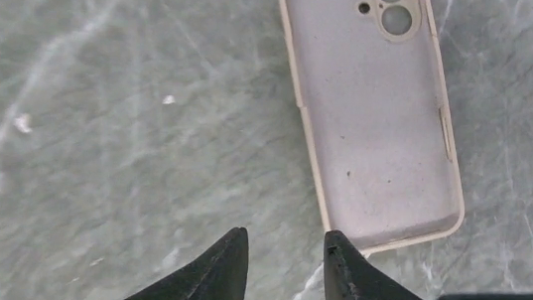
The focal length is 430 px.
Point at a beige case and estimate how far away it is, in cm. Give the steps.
Pixel: (366, 72)
Endpoints: (302, 115), (444, 89)
Size in the image = sqrt((444 - 302)^2 + (115 - 89)^2) = 144 px
Physical size ≈ 8.0 cm
Distance = focal length * physical size / size in the image = 430 * 8.0 / 144 = 23.9 cm
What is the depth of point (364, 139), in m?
0.23
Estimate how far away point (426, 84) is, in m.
0.24
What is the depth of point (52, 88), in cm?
22.3
